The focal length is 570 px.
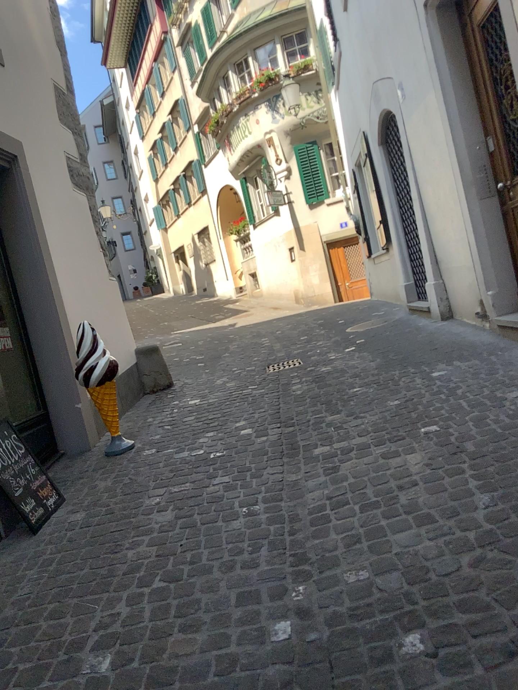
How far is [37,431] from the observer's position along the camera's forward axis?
4.47 m

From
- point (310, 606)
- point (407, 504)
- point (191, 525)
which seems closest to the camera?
point (310, 606)

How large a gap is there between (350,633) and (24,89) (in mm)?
4808

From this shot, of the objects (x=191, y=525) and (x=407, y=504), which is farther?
(x=191, y=525)

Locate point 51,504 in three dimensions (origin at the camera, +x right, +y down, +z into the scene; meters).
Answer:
(-1.17, 0.90, 3.22)

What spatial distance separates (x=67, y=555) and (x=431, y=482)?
1710mm

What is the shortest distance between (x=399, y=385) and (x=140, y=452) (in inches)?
73.9

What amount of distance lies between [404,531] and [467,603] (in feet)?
1.58

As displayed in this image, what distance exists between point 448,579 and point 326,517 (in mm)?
703

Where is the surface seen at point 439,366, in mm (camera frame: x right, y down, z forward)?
(1334, 175, 4266)

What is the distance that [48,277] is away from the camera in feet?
14.1

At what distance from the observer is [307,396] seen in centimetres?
442

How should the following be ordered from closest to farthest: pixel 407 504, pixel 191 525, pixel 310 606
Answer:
pixel 310 606, pixel 407 504, pixel 191 525

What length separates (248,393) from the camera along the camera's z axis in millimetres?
4926

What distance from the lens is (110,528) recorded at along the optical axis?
288 cm

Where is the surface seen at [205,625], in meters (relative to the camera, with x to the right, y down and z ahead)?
(-0.19, 0.97, 1.97)

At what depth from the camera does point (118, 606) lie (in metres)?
2.19

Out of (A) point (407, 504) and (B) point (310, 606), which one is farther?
(A) point (407, 504)

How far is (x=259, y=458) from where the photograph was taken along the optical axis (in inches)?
133

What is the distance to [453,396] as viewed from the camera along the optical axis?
11.6 feet

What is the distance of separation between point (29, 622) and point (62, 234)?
3405 mm

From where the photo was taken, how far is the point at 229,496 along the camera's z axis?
9.68 ft
